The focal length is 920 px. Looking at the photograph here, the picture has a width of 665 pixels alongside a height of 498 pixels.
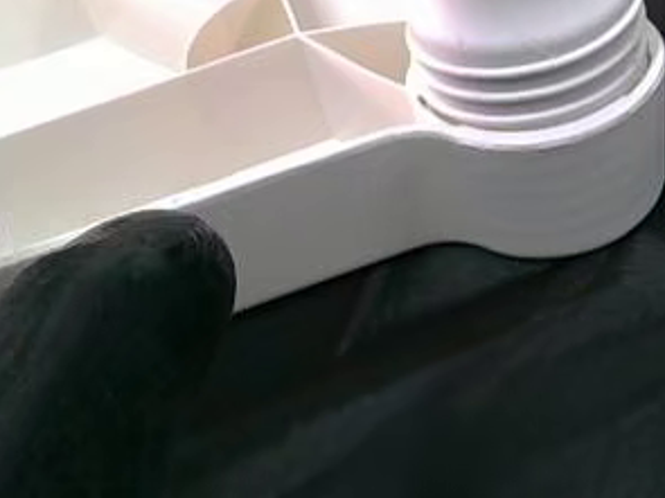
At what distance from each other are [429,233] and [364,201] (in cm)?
1.8

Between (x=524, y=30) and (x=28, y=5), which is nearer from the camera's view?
(x=524, y=30)

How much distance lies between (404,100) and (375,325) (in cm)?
4.4

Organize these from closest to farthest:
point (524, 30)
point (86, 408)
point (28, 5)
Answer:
1. point (86, 408)
2. point (524, 30)
3. point (28, 5)

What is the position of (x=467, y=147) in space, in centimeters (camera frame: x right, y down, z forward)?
(2.4, -1.8, 16.3)

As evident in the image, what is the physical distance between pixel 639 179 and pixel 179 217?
0.102m

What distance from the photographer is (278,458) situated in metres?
0.167

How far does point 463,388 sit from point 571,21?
6.7cm

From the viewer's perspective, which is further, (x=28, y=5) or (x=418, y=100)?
(x=28, y=5)

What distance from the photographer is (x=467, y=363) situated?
16.9cm

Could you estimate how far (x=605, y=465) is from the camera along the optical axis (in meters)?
0.148

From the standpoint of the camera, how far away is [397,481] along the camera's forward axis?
0.518 ft

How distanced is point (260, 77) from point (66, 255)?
0.386ft

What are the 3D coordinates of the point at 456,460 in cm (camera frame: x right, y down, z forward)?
(2.1, 3.5, 15.7)

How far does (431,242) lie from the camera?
187 millimetres

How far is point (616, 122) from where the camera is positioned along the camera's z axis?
0.156 m

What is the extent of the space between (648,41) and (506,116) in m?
0.032

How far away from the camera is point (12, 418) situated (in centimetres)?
6.6

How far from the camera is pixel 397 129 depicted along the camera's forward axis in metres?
0.165

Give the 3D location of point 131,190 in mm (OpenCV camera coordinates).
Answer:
(-43, -13, 201)

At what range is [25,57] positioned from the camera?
280mm

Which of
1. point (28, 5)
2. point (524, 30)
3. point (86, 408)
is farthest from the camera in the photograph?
point (28, 5)

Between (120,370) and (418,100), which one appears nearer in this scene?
(120,370)
